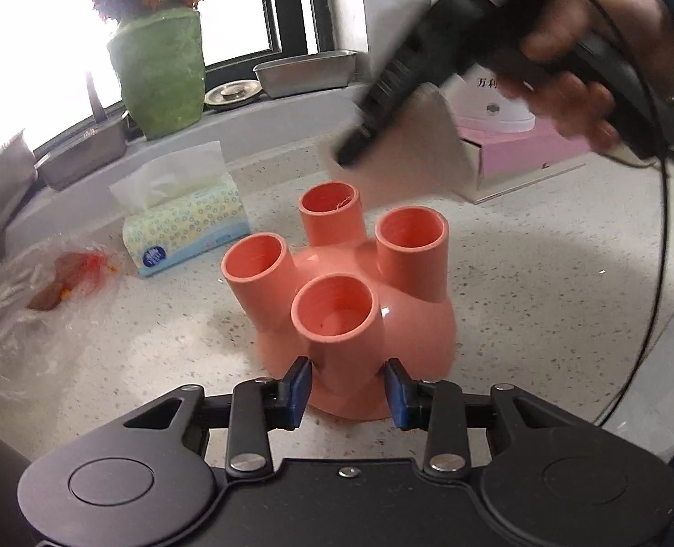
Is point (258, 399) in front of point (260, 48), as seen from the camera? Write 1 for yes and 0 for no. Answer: 1
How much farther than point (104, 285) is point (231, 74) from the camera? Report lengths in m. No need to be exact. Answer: 0.16
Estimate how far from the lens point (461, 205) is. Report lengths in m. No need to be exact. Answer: 0.35
